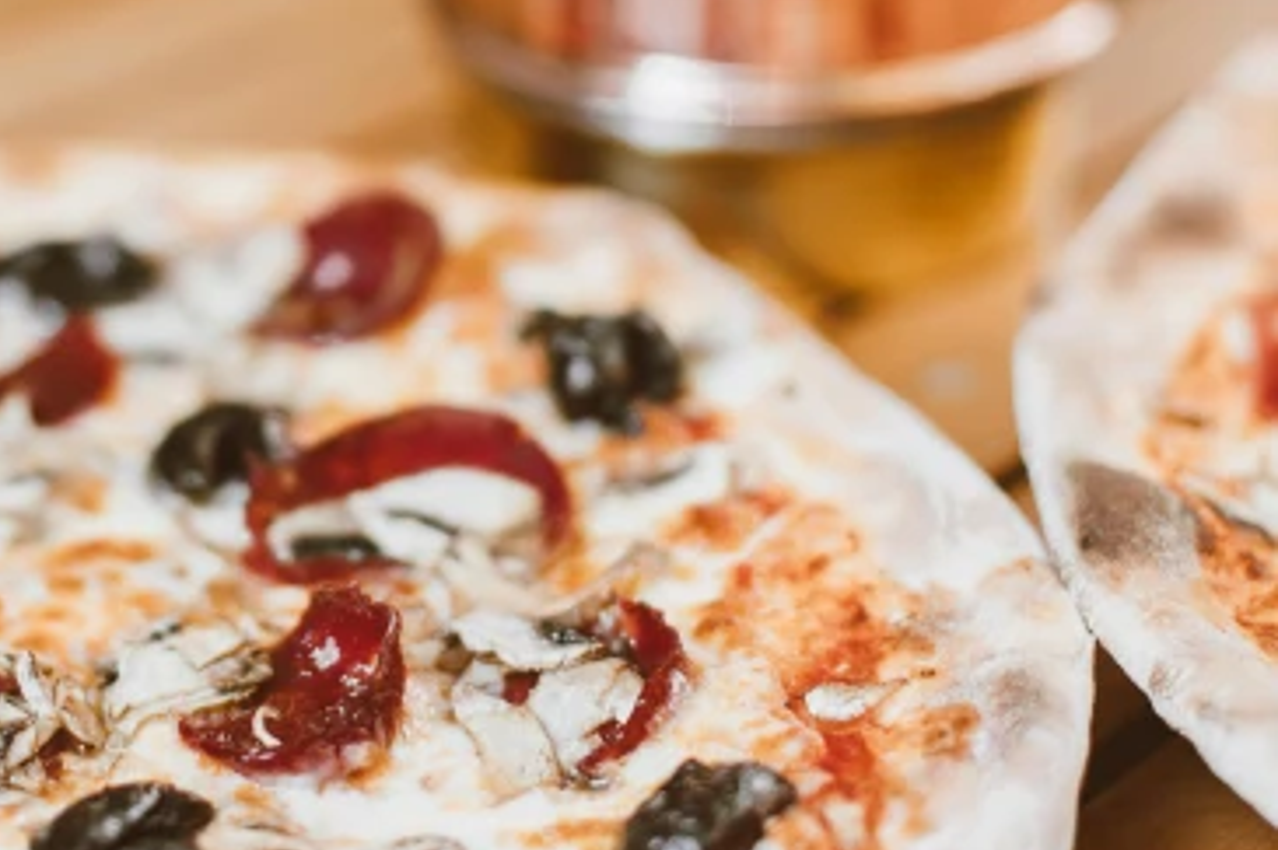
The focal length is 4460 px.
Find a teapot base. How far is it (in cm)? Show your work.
Pixel: (828, 194)
Edges: (477, 159), (1052, 201)
Apparent size = √((1052 - 477)² + (201 - 159)²) = 577 px
Real size ≈ 8.5 cm
Distance from the camera = focal length × real size / apparent size = 4460 × 8.5 / 577 = 65.7 cm
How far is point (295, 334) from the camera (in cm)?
61.5
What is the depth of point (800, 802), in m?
0.509
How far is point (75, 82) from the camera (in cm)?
76.4
